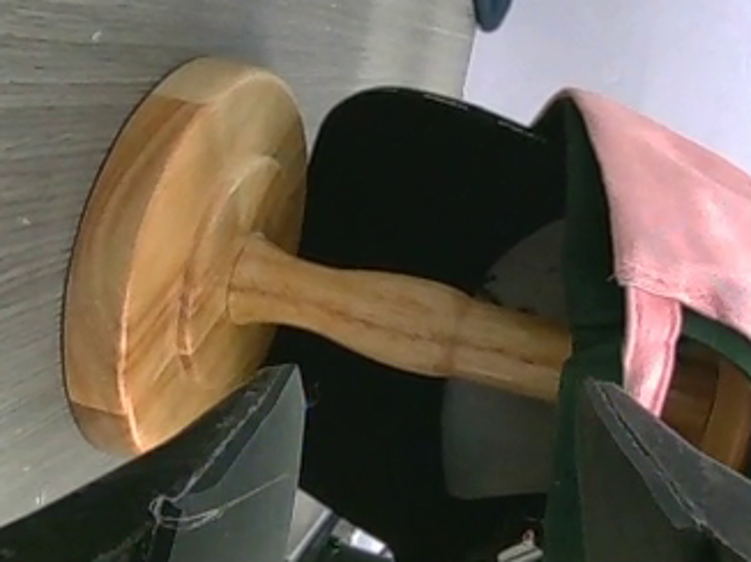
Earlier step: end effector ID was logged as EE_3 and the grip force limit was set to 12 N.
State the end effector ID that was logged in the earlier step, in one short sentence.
The end effector ID was EE_3.
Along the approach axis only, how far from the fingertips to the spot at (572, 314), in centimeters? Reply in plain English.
7.3 cm forward.
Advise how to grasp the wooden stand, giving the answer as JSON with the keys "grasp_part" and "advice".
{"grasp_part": "stem", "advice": "Close the fingers gently around the stem and avoid snagging the fabric at its far end."}
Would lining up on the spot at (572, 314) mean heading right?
Yes.
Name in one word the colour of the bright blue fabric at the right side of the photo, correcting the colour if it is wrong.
Pink
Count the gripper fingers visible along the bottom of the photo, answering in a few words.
Two gripper fingers
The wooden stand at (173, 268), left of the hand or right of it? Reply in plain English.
The wooden stand at (173, 268)? left.
